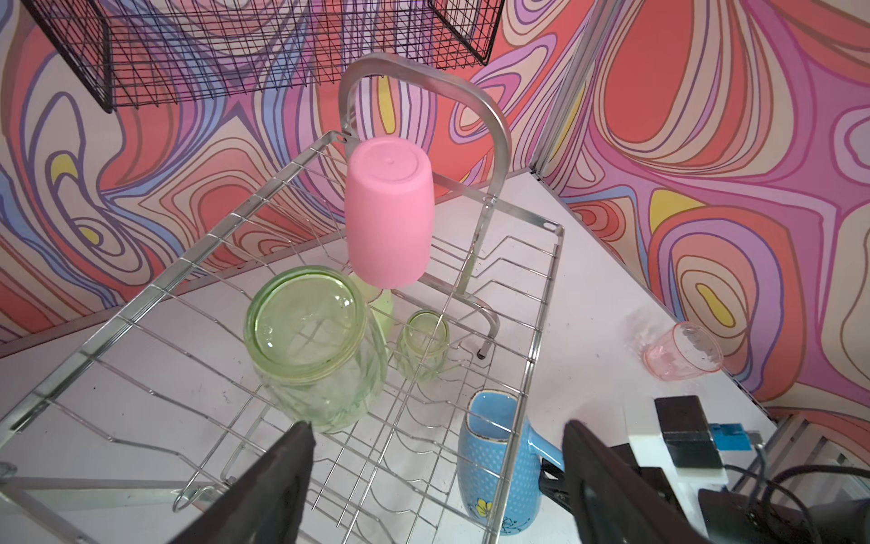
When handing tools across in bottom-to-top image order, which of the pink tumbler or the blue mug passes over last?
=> the pink tumbler
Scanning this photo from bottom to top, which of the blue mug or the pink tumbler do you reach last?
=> the pink tumbler
